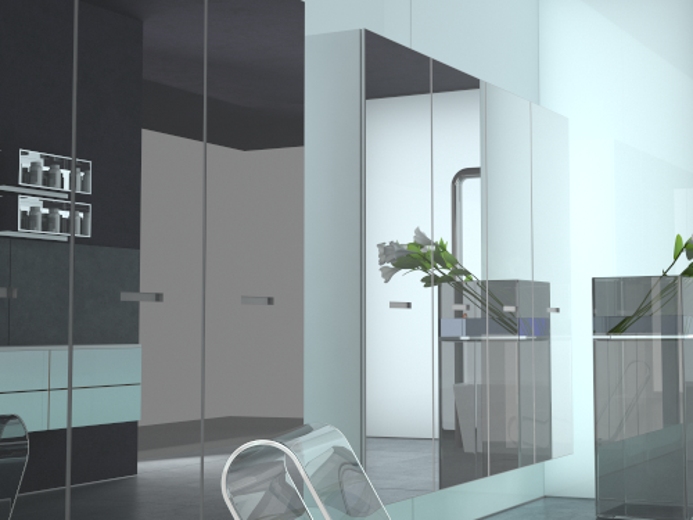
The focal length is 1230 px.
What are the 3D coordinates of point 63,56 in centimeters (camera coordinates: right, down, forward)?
(-90, -65, 402)

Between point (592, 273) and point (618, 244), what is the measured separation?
0.28 m

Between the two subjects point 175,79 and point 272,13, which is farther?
point 272,13

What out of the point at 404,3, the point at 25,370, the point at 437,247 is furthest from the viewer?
the point at 404,3

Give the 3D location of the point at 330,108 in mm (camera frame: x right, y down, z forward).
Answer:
(-72, -710, 5792)

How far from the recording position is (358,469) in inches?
155

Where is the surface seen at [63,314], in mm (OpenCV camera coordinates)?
(-887, 169, 3989)

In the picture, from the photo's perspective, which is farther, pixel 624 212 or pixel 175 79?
pixel 624 212

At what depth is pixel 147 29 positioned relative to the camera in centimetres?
438

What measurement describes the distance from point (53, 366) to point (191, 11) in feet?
4.75

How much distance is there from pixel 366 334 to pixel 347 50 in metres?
1.33

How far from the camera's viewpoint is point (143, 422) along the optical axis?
4.31 metres

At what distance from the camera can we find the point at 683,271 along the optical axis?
7711 mm

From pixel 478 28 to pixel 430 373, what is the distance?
266 centimetres

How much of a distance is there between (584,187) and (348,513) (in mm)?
5356

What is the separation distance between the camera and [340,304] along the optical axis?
5711 millimetres

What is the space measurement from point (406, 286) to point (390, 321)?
24cm

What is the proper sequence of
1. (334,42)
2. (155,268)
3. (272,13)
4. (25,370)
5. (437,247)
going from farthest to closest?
(437,247), (334,42), (272,13), (155,268), (25,370)

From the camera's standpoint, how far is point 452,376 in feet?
21.0

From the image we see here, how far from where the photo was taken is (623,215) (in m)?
8.34

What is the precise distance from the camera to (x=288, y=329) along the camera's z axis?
16.7ft

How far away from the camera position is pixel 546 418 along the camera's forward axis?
7.56 meters

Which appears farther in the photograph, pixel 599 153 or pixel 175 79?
pixel 599 153
